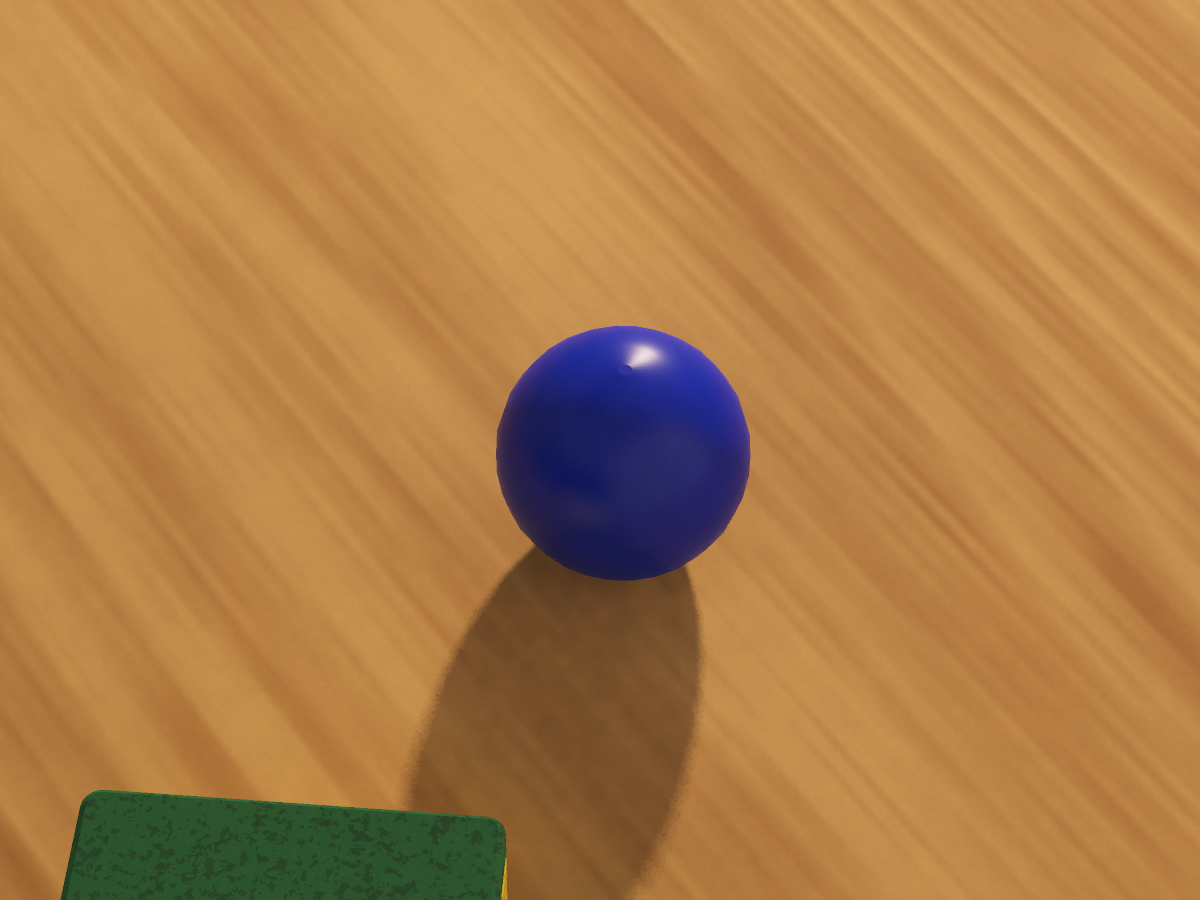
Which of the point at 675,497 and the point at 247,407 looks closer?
the point at 675,497

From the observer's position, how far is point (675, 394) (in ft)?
1.572

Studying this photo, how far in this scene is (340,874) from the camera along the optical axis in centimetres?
42.9

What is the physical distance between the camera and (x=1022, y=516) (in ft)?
1.685

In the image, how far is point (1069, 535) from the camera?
0.511 metres

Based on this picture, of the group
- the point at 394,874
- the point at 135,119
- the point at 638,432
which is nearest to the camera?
the point at 394,874

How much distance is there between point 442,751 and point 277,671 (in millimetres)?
30

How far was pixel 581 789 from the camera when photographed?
0.480 meters

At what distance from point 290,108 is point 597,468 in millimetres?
127

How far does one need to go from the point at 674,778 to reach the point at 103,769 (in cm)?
8.7

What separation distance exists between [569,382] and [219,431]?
0.072 metres

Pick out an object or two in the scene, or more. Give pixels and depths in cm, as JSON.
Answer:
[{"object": "ball", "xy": [623, 453], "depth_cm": 47.5}]

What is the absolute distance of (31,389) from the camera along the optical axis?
1.733 ft

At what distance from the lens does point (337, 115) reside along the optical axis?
569 mm

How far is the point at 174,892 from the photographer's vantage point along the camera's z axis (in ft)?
1.400

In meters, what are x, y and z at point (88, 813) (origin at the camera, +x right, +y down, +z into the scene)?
(-0.070, 0.050, 0.434)

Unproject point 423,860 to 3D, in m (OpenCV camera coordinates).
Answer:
(-0.024, 0.056, 0.430)

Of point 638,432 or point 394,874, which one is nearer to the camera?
point 394,874
